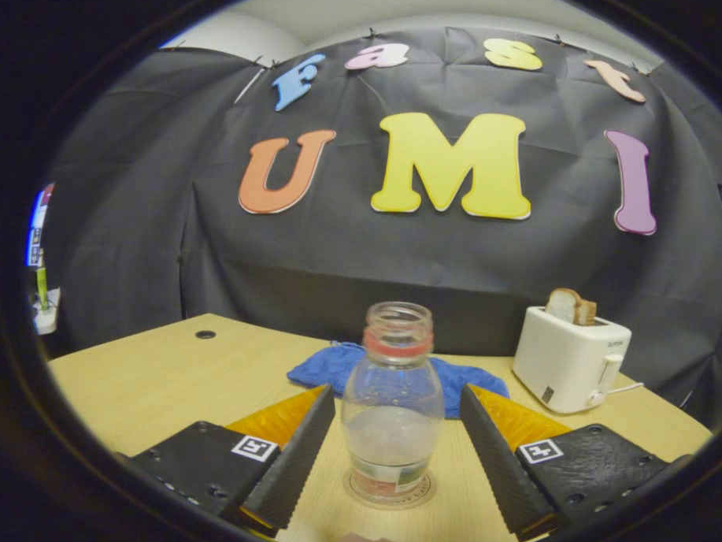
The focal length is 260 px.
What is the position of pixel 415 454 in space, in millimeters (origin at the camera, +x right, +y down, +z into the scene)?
(28, 133, 117)

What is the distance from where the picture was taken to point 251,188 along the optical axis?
75.4 centimetres

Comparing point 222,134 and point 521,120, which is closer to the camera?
point 521,120

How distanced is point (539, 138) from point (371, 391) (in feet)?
2.162

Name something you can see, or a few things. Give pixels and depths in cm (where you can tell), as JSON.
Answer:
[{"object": "round coaster", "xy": [390, 502]}, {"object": "clear water bottle", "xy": [391, 415]}, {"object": "white toaster", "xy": [571, 360], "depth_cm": 24.9}]

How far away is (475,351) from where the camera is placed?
532 mm

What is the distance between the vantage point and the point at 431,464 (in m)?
0.195

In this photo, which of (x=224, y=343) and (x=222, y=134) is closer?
(x=224, y=343)

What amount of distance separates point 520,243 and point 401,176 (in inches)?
12.92

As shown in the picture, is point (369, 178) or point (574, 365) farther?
point (369, 178)

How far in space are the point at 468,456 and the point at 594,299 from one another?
1.579 feet

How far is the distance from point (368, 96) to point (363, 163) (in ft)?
0.969

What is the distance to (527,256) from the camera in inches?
17.57

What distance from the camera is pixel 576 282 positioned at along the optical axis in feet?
1.308

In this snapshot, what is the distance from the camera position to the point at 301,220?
66.5 cm

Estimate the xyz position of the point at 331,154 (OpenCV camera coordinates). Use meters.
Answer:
(-0.099, -0.379, 0.655)

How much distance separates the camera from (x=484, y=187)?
477 mm

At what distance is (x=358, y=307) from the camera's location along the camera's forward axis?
61.0 cm
